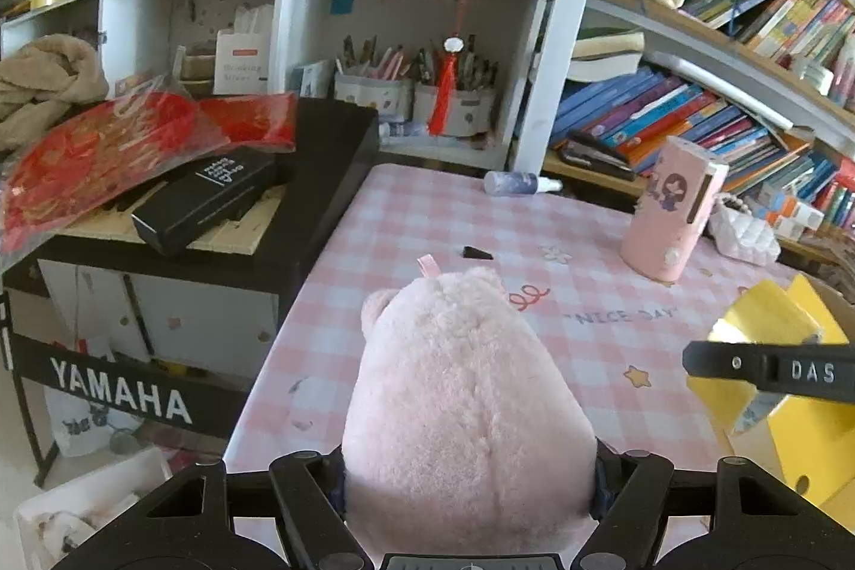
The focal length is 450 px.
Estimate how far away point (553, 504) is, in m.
0.101
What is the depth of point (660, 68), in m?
0.605
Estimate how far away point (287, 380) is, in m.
0.293
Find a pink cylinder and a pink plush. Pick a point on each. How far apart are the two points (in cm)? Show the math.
Pink cylinder: at (669, 218), depth: about 46.6 cm
Pink plush: at (470, 442), depth: about 10.0 cm
Difference across the image: about 26.8 cm
Depth difference = 46.6 - 10.0 = 36.6 cm
Distance = sqrt(difference across the image^2 + depth difference^2) = sqrt(26.8^2 + 36.6^2) = 45.4 cm
